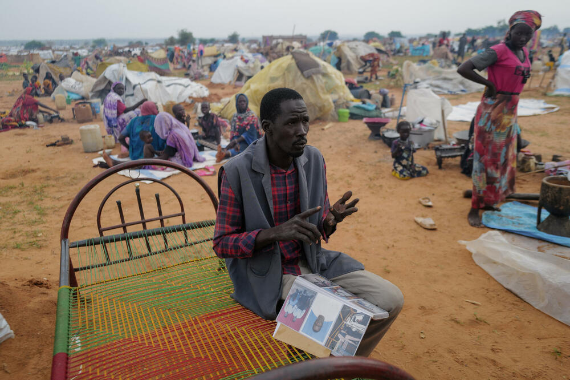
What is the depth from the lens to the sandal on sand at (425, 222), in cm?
455.1
